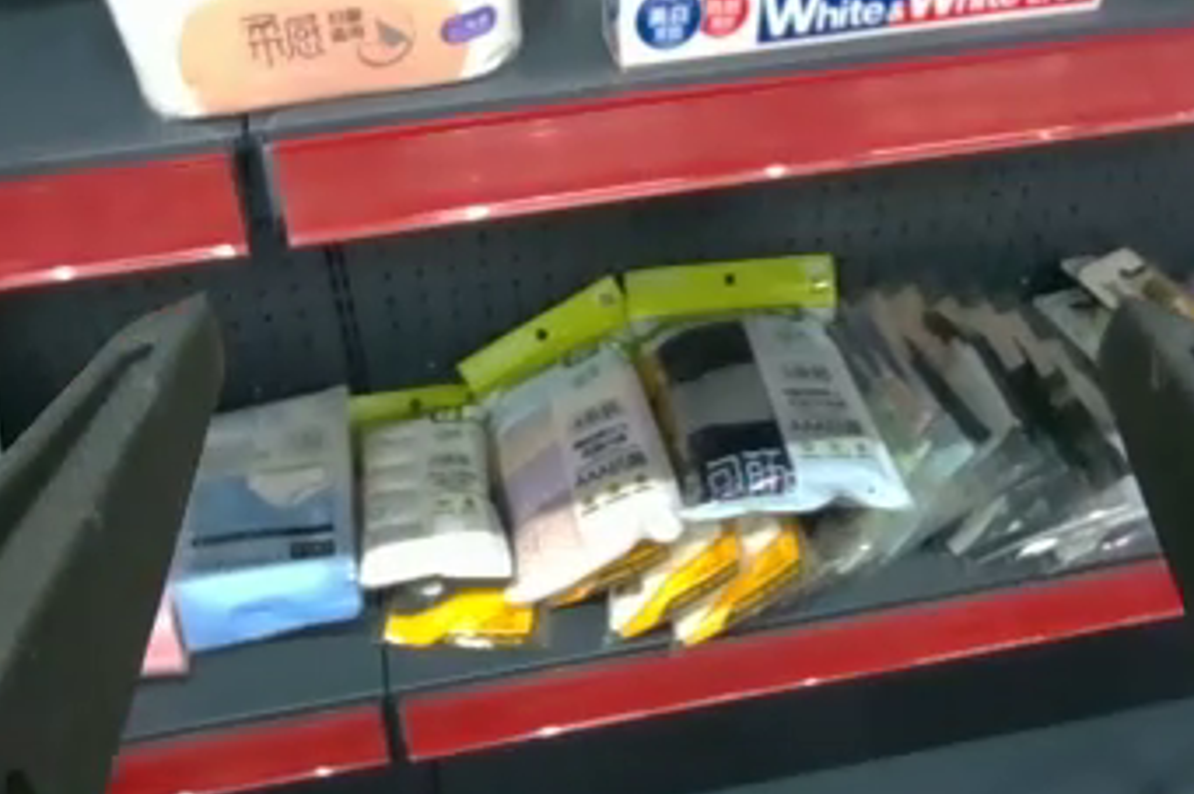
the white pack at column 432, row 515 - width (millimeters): 84
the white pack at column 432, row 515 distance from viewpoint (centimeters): 79
